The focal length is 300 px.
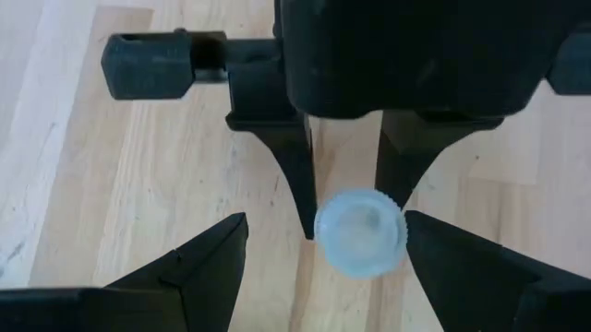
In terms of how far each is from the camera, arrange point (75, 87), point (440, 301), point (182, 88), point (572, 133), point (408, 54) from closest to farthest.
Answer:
point (408, 54) < point (440, 301) < point (182, 88) < point (572, 133) < point (75, 87)

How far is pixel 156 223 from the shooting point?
0.215 m

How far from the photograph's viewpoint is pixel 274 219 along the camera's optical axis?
0.208 meters

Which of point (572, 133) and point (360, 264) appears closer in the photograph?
point (360, 264)

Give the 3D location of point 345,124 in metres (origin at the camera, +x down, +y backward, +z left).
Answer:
(-0.031, -0.211, -0.034)

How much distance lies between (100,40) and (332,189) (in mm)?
220

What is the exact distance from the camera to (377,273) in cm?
11.7

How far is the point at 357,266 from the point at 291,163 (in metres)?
0.051

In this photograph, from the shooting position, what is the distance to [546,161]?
196 millimetres

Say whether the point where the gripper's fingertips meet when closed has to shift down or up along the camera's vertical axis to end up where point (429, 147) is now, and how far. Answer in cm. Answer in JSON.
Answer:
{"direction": "up", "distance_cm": 2.8}

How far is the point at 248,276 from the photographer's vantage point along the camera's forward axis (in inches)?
8.04

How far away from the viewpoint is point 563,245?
18.9cm

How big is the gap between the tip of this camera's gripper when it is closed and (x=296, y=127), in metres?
0.038

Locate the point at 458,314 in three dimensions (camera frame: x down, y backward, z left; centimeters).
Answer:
(3.7, -7.6, -4.1)

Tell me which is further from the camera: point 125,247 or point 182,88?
point 125,247

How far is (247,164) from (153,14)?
0.146 m

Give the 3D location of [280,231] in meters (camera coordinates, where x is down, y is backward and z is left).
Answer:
(0.043, -0.206, 0.012)

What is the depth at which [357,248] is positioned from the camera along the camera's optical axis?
0.390 feet

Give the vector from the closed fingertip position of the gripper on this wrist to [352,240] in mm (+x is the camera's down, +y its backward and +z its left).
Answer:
(9, -10, -12)

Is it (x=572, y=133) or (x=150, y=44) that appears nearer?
(x=150, y=44)

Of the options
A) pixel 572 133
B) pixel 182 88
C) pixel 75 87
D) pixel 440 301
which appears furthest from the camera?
pixel 75 87

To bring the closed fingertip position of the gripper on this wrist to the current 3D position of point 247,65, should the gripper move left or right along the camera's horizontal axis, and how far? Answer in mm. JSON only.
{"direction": "left", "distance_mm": 29}

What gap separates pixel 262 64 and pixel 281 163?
0.144 ft

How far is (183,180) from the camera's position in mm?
217

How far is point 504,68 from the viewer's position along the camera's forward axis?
0.187ft

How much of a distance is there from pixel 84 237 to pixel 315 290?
173 millimetres

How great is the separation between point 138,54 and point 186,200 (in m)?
0.131
